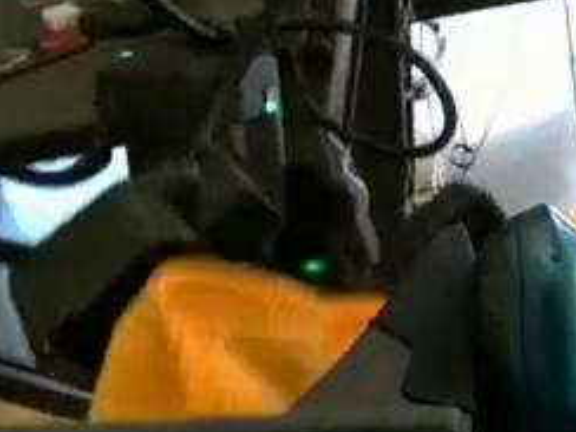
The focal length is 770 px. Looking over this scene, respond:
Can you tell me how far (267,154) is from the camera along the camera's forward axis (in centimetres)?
27.9

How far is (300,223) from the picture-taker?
324mm

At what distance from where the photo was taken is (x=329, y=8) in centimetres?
38.1

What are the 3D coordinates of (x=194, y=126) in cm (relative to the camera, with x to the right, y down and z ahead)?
(-3.0, -3.1, 27.2)

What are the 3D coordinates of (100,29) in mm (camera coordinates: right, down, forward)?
(-235, -241, 1032)

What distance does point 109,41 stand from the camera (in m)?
1.01

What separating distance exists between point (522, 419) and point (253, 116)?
0.22m

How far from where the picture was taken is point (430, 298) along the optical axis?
0.08m

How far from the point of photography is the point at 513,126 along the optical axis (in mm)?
2561

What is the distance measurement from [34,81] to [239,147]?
2.447ft

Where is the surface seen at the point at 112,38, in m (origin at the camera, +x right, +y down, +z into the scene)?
(-0.218, -0.227, 1.021)

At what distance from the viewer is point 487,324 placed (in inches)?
2.94

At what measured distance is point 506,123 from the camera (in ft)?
8.48

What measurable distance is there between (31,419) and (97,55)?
0.47m

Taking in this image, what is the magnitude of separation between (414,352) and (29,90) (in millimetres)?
929

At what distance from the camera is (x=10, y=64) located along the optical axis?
0.98 meters
